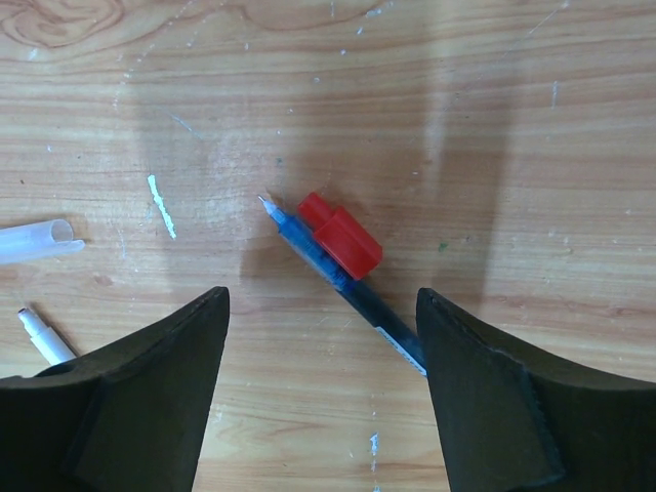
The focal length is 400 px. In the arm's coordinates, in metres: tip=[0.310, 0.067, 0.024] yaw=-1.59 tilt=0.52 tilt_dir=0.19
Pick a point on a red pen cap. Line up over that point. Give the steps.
Red pen cap: at (340, 235)
Going straight down, the gripper lands at: (312, 283)
Gap right in the image ~ 0.012 m
Gap up in the image ~ 0.024 m
Image right, in the arm's axes = (cos(yaw), sin(yaw)) = (cos(-1.59), sin(-1.59)) = (-0.019, -1.000)
Image up, in the arm's axes = (-sin(yaw), cos(yaw)) = (1.000, -0.019)
Move = gap right * image right + gap up * image up = 0.012 * (-0.019, -1.000) + 0.024 * (1.000, -0.019) = (0.024, -0.012) m
Target = tip + move = (0.310, 0.067) + (0.024, -0.012) = (0.334, 0.055) m
Distance to move = sqrt(0.024**2 + (-0.012)**2) = 0.027 m
Lined up to begin with (within 0.02 m)? 0.027 >= 0.02, so no
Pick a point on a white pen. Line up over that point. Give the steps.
White pen: at (46, 340)
Going straight down, the gripper lands at: (312, 283)
Gap right in the image ~ -0.121 m
Gap up in the image ~ -0.034 m
Image right, in the arm's axes = (cos(yaw), sin(yaw)) = (cos(-1.59), sin(-1.59)) = (-0.019, -1.000)
Image up, in the arm's axes = (-sin(yaw), cos(yaw)) = (1.000, -0.019)
Move = gap right * image right + gap up * image up = -0.121 * (-0.019, -1.000) + (-0.034) * (1.000, -0.019) = (-0.032, 0.122) m
Target = tip + move = (0.310, 0.067) + (-0.032, 0.122) = (0.278, 0.189) m
Distance to move = sqrt((-0.032)**2 + 0.122**2) = 0.126 m
Lined up to begin with (within 0.02 m)? 0.126 >= 0.02, so no
